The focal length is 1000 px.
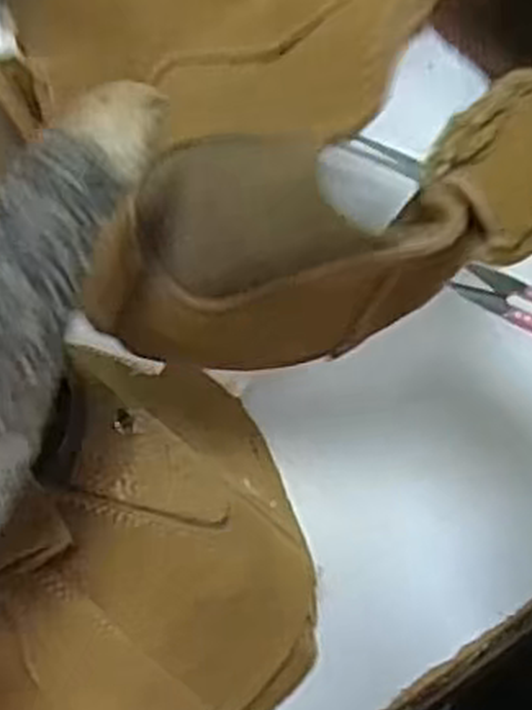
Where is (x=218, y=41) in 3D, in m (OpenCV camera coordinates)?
(-0.013, -0.085, 0.270)

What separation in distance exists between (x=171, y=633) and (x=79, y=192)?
0.168 metres

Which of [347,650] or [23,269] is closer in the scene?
[23,269]

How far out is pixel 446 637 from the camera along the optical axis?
40.2 cm

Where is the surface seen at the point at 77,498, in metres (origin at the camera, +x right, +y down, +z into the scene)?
(-0.054, 0.041, 0.287)

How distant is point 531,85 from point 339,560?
0.831 ft

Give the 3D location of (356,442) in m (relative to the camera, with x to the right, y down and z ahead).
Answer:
(0.043, 0.041, 0.475)

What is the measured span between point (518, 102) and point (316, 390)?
272 millimetres

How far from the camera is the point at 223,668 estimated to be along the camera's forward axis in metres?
0.338

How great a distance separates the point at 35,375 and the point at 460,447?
311 mm

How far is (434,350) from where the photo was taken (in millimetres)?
470

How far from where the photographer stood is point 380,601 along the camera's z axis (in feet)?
1.352

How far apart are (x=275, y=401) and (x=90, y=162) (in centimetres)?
27.9

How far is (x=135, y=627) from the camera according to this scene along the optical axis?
30.8cm

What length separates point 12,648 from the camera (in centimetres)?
27.1

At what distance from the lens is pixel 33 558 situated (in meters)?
0.263

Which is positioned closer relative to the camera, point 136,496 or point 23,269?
point 23,269

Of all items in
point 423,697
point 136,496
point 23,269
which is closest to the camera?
point 23,269

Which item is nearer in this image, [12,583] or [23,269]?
[23,269]

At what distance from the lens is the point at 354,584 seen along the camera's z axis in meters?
0.416

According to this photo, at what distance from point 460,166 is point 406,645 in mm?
249

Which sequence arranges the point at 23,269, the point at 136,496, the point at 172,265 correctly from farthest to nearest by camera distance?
the point at 136,496
the point at 172,265
the point at 23,269

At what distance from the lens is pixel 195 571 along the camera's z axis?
31.4cm
